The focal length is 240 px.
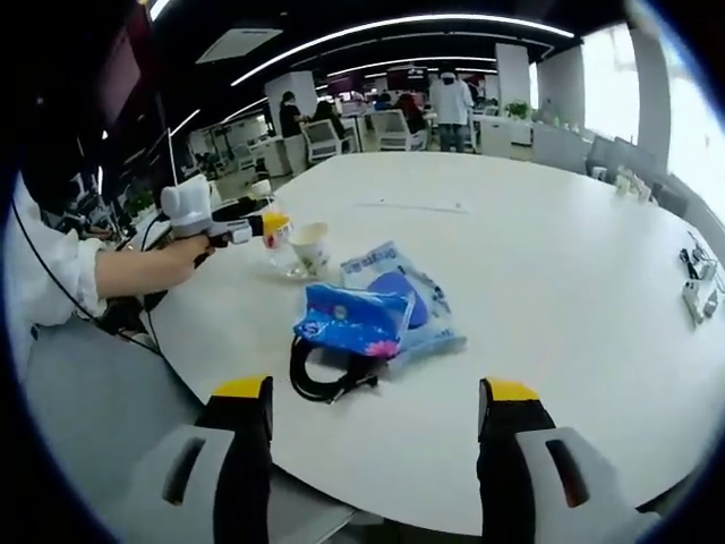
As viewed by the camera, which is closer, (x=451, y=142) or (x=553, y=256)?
(x=553, y=256)

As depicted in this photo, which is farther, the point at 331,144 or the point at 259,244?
the point at 331,144

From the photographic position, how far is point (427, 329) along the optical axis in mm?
293

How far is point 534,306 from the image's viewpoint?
0.294 metres

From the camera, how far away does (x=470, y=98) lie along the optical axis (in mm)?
1943

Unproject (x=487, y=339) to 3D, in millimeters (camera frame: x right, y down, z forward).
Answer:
(147, 81, 274)

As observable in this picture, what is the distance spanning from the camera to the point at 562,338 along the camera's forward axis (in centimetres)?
24.5

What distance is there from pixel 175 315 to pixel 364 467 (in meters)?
0.499

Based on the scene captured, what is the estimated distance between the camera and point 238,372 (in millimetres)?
285

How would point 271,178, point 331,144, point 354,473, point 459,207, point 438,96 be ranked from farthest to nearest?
point 271,178 → point 331,144 → point 438,96 → point 459,207 → point 354,473

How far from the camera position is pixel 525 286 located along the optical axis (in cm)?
32.6

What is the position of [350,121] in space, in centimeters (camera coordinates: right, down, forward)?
(-34.8, -238.8, 313.4)

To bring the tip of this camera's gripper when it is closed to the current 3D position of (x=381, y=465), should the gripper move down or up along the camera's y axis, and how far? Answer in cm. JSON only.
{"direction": "down", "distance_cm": 13.3}

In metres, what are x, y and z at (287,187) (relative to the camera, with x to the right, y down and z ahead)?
(-0.348, -0.359, 0.879)

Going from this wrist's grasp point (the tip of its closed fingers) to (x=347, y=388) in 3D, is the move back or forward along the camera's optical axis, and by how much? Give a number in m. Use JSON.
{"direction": "forward", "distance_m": 0.120}

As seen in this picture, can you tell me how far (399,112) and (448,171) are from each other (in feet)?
6.601

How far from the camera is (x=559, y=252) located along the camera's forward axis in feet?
1.208

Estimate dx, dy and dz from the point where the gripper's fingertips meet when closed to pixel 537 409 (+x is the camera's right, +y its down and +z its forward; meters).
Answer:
(0.052, -0.004, -0.063)

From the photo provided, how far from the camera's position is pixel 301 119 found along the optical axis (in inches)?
111.56

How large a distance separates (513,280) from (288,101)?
3.799m

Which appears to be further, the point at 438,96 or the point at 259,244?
the point at 438,96

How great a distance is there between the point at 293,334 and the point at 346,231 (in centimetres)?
27.2

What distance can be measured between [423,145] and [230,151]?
463.9 centimetres

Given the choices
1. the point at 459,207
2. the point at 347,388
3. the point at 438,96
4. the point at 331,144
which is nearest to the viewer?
the point at 347,388

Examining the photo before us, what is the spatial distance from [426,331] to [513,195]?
1.696 ft

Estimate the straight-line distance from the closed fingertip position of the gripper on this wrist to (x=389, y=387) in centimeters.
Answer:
14.3

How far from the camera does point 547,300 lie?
0.295 meters
